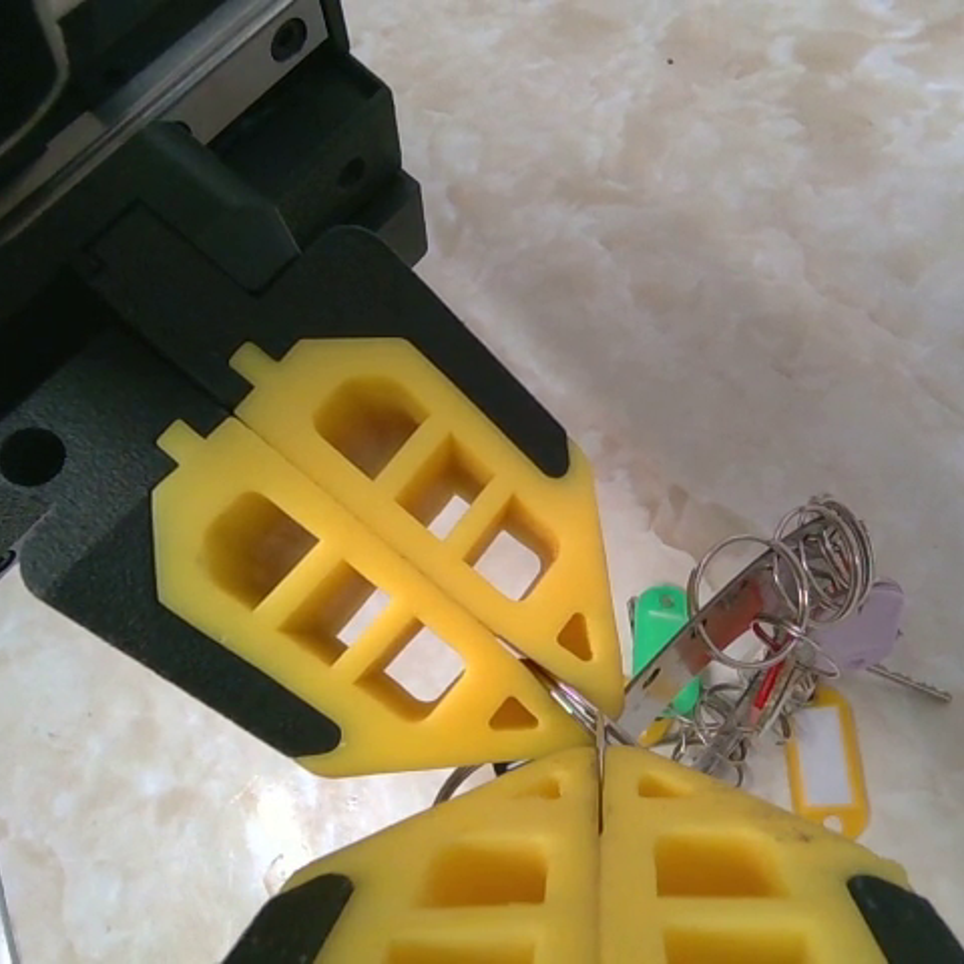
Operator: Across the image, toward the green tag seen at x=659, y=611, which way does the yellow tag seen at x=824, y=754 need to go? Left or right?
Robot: left
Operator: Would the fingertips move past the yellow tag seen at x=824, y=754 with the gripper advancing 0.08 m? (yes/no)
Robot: no
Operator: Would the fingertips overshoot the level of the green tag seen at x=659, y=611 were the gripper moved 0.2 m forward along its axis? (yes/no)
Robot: yes
